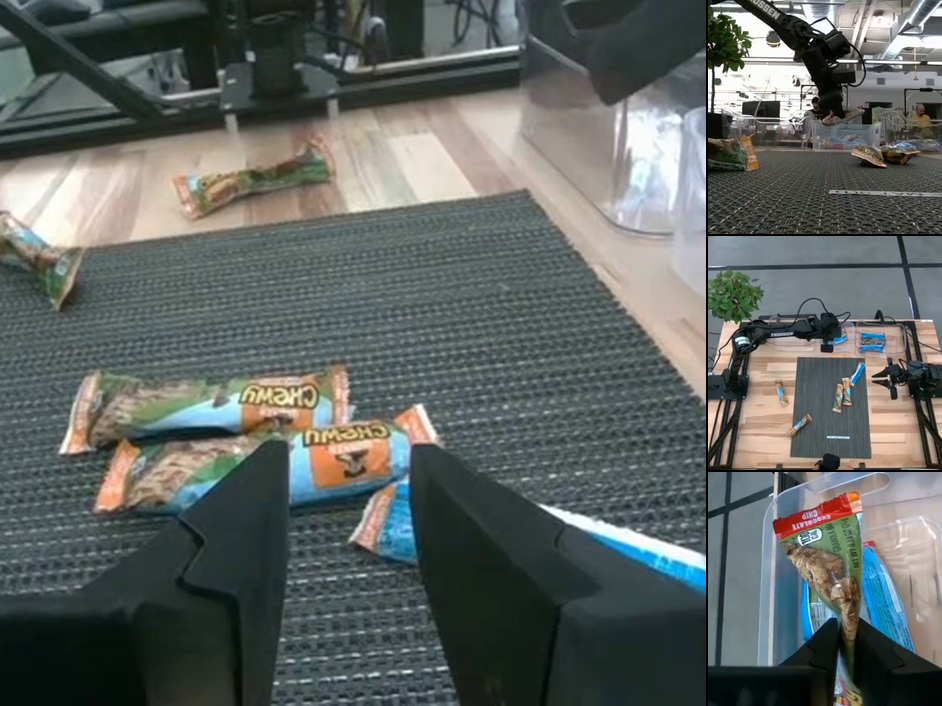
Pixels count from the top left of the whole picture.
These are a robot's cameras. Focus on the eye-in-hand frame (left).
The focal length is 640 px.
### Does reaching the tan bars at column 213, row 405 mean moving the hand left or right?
I'm going with left.

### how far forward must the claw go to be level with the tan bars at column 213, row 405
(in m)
Roughly 0.159 m.

